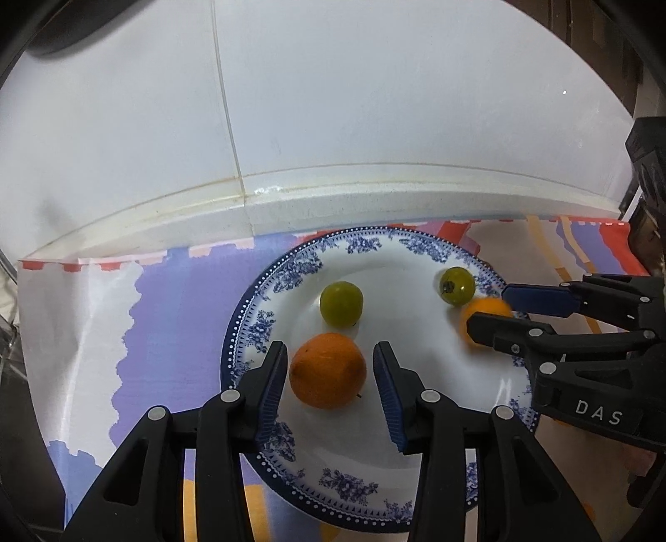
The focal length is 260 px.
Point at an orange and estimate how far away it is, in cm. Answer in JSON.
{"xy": [327, 371], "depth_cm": 10.2}
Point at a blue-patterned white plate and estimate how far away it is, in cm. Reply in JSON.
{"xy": [336, 463], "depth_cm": 10.9}
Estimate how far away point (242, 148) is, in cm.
16.6
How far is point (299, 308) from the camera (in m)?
0.171
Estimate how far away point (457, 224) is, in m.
0.223
